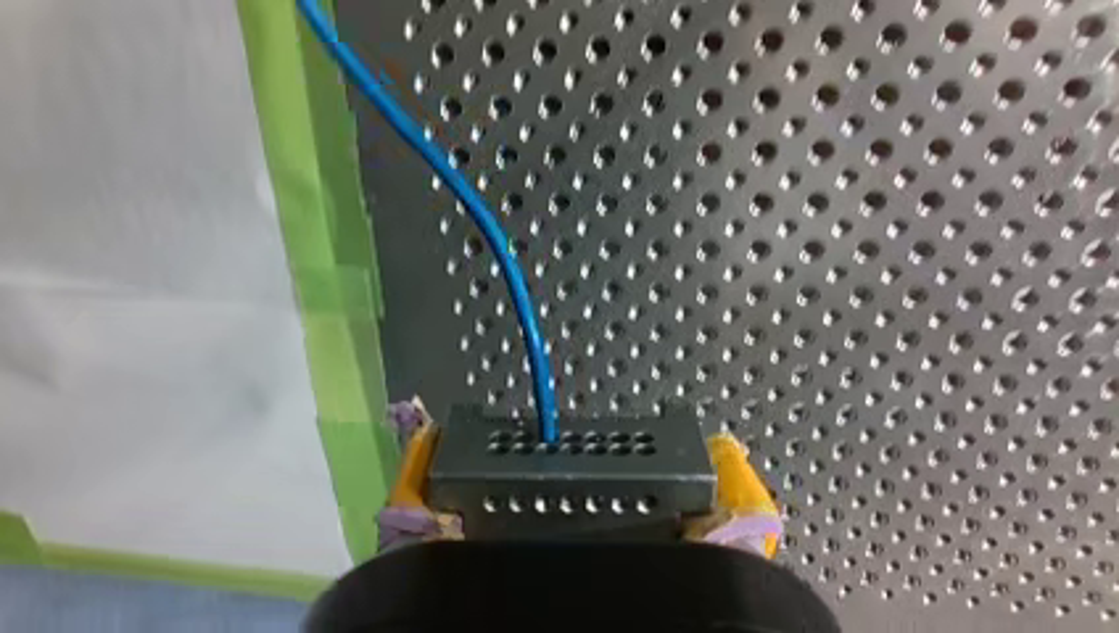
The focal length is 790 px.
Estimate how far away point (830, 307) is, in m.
0.32
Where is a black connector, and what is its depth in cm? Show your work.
Location: (568, 473)
Endpoints: (431, 472), (711, 472)
Span in the image = 711 - 431 = 280 px
True span ≈ 4.2 cm
Depth = focal length × true span / span in the image = 790 × 4.2 / 280 = 11.8 cm
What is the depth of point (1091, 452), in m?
0.34
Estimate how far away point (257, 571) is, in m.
0.50
